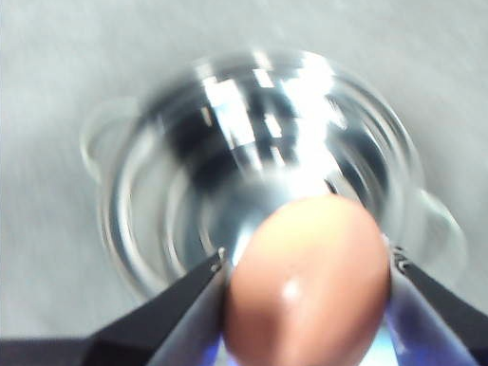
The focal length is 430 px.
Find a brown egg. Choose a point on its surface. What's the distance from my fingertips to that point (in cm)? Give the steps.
Where the fingertips would meet: pixel (306, 260), depth ≈ 13.4 cm
Brown egg: pixel (309, 290), depth ≈ 9.9 cm
Ahead = object depth - fingertip depth = 9.9 - 13.4 = -3.5 cm
Right of the fingertips ≈ 0.1 cm
Down from the fingertips ≈ 0.0 cm
Straight-line distance = √(ahead² + right² + down²) = √((-3.5)² + 0.1² + 0.0²) = 3.5 cm
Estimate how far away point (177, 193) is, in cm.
37.5
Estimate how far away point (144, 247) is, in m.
0.32
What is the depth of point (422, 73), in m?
0.51
